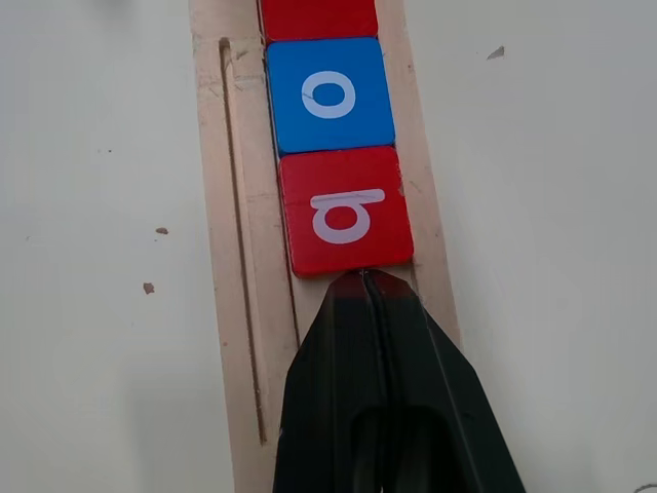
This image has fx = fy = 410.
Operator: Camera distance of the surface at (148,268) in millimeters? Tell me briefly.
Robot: Somewhere near 111 mm.
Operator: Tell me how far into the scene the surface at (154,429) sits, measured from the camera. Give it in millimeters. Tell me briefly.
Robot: Depth: 106 mm.
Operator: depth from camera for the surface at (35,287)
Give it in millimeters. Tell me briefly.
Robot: About 108 mm from the camera.
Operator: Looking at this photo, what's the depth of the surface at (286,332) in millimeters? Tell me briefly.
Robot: Looks like 104 mm.
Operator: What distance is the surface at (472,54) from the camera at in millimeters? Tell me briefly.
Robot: The depth is 125 mm.
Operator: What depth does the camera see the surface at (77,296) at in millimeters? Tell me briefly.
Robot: Estimated at 109 mm.
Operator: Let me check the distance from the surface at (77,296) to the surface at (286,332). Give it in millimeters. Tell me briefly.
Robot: Looks like 58 mm.
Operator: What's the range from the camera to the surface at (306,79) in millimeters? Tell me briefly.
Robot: It's roughly 108 mm from the lens.
